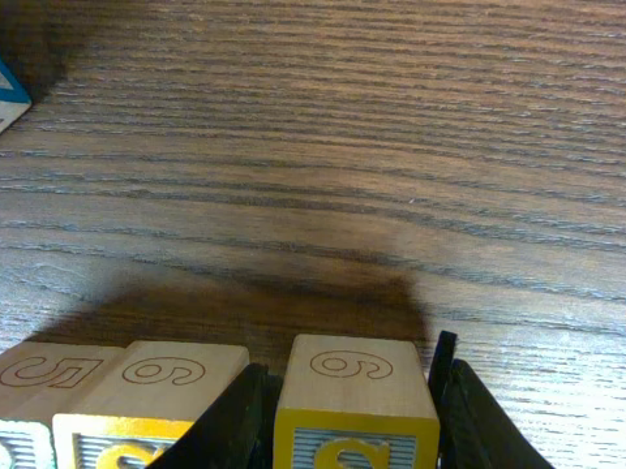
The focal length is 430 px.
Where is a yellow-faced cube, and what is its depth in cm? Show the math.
Location: (356, 421)
Opposite edges: (279, 401), (432, 401)
Size in the image = 432 - 279 = 153 px
Real size ≈ 2.8 cm
Distance from the camera = focal length * real size / size in the image = 430 * 2.8 / 153 = 7.9 cm
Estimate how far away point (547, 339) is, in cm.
10.3
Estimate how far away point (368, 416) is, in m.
0.072
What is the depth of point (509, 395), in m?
0.107
